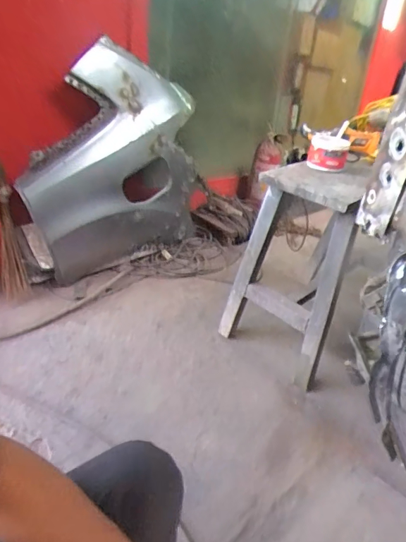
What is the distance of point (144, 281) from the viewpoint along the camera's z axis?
5.504 feet

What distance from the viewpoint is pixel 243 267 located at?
128.1 cm

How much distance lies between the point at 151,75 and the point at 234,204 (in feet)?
2.333

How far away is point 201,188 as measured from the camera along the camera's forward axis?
1.949 m

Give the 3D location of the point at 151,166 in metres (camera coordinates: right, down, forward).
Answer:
(-0.207, -0.419, 1.682)

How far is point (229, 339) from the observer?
1.468 meters

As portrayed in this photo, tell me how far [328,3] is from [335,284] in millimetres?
1872

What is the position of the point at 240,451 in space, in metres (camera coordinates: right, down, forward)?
(0.094, 0.459, 1.070)

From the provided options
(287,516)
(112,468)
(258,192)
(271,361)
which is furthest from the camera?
(258,192)

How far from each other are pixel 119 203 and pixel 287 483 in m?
1.135

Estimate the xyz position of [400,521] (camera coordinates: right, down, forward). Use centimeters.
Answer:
(43.3, 55.0, 92.4)

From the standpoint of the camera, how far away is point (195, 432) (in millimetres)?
1123

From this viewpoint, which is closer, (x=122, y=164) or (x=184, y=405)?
(x=184, y=405)

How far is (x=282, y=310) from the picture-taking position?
4.059ft

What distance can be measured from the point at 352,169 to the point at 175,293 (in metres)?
0.785

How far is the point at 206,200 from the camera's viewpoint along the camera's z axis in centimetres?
201.6

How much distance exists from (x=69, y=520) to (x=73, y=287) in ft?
4.104

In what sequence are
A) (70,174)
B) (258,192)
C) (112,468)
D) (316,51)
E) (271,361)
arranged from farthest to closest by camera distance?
(316,51) → (258,192) → (70,174) → (271,361) → (112,468)

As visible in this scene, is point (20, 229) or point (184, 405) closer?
point (184, 405)

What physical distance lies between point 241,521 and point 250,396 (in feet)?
1.242

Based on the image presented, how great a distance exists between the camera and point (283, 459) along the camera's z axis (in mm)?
1076

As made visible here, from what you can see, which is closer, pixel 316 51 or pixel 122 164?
pixel 122 164

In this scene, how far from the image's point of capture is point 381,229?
563 millimetres
